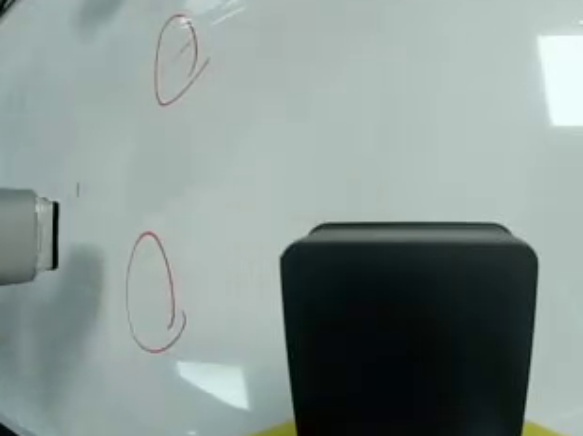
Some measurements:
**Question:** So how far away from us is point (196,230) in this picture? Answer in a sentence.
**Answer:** As far as I can tell, point (196,230) is 22.2 cm from the camera.

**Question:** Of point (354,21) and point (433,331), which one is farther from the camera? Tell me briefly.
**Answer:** For point (433,331) versus point (354,21), the deeper object is point (354,21).

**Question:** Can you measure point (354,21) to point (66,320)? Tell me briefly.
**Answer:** The distance of point (354,21) from point (66,320) is about 29.7 cm.

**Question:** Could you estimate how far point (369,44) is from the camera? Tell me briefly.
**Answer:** The depth at point (369,44) is 18.6 cm.

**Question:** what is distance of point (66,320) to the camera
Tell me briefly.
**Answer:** The depth at point (66,320) is 28.4 cm.

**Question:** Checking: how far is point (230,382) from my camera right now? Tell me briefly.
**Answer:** The z-distance from the camera to point (230,382) is 21.0 cm.

